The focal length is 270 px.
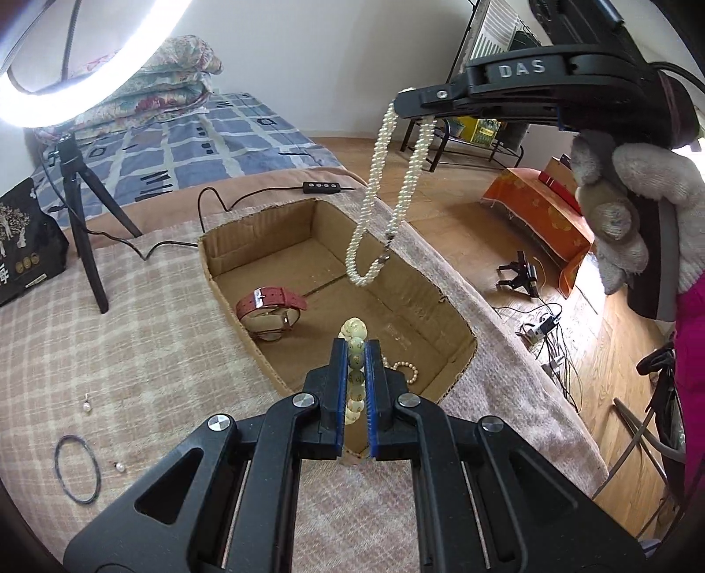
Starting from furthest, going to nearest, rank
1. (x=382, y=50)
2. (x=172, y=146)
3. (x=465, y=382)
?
(x=382, y=50) → (x=172, y=146) → (x=465, y=382)

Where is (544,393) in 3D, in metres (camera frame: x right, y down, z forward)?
(0.260, 0.156, 0.278)

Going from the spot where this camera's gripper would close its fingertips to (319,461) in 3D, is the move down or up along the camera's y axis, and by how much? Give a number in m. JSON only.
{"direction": "down", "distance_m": 0.114}

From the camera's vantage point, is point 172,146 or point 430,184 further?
point 430,184

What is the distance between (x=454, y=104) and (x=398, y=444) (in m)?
0.157

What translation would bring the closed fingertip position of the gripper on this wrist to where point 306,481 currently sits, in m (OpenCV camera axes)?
(-0.037, 0.127, 0.039)

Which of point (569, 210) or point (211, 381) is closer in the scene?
point (211, 381)

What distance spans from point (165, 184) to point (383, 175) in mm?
1151

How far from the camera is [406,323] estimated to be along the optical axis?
29.6cm

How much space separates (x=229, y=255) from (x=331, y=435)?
26.2 cm

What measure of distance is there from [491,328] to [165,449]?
38.9 centimetres

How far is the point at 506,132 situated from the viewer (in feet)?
5.909

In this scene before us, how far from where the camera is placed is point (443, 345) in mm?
273

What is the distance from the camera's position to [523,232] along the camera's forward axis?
1402 millimetres

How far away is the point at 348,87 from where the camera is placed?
1.410 meters

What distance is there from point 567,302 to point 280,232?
1379 mm

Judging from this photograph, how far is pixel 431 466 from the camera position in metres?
0.052

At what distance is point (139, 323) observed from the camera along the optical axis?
0.704ft

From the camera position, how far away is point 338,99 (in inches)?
56.99

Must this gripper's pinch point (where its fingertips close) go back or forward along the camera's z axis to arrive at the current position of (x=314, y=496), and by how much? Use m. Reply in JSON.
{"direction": "forward", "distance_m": 0.031}

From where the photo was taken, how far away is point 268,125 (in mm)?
738

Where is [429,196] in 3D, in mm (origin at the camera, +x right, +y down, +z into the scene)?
(394, -431, 1343)

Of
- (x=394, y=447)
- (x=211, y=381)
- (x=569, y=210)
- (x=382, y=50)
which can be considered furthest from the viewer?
(x=382, y=50)

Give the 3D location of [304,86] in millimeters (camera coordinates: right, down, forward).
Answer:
(-288, -1116, 1270)

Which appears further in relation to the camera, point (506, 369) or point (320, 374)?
point (506, 369)

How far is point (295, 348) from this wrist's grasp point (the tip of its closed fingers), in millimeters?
134

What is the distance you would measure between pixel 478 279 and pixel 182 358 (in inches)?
38.79
